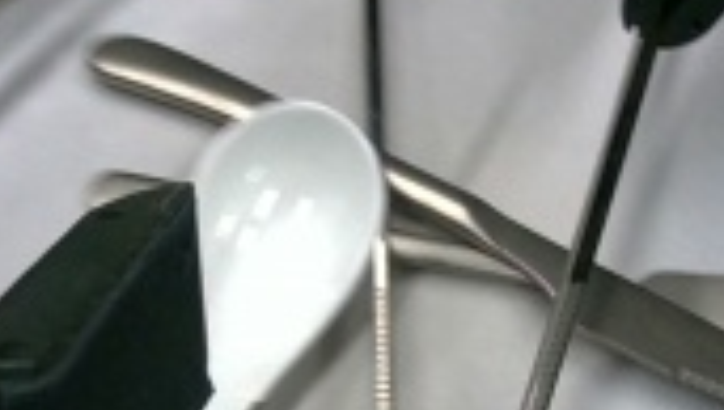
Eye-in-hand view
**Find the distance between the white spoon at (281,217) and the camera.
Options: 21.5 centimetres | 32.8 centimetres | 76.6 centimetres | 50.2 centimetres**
21.5 centimetres

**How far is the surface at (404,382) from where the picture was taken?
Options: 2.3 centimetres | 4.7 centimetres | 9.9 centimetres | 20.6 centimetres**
20.6 centimetres

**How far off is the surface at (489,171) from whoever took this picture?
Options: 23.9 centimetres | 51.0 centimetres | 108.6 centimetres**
23.9 centimetres

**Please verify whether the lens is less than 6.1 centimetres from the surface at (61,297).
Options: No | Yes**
No

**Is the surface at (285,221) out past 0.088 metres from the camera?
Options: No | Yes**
Yes

